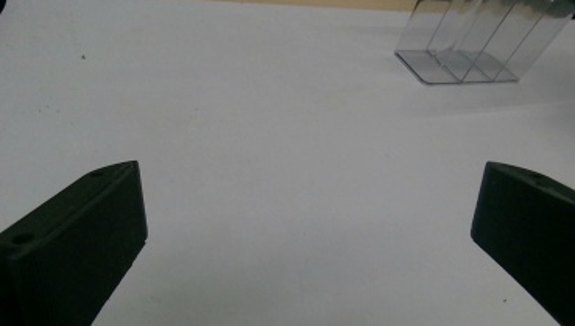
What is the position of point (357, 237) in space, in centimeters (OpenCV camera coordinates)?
(3.8, 4.1, 18.4)

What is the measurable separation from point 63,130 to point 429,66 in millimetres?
293

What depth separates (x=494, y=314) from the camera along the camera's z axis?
0.552 feet

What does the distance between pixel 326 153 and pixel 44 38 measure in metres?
0.225

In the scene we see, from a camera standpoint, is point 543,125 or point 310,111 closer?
point 310,111

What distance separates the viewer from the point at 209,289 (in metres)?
0.151

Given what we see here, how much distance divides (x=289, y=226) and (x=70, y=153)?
127 mm

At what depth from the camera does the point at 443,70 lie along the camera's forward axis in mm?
307

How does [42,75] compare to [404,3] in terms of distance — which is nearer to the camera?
[42,75]

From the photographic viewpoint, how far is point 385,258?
0.586ft

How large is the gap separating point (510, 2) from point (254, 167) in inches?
9.59

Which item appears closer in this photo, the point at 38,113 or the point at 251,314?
the point at 251,314

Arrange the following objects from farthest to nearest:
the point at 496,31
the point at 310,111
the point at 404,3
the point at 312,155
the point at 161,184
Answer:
the point at 404,3 → the point at 496,31 → the point at 310,111 → the point at 312,155 → the point at 161,184

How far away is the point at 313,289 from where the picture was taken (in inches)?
6.28

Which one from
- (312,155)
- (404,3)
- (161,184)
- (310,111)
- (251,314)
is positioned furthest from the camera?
(404,3)

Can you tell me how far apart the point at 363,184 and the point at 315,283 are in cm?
7.5

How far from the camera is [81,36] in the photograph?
261 mm

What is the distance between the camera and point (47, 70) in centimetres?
22.7

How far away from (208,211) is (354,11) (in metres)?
0.325

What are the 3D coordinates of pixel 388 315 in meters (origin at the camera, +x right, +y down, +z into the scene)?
(0.048, 0.072, 0.157)

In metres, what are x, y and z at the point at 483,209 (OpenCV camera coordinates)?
(0.054, 0.013, 0.092)

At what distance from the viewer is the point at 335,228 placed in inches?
7.32

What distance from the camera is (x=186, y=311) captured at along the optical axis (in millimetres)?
142
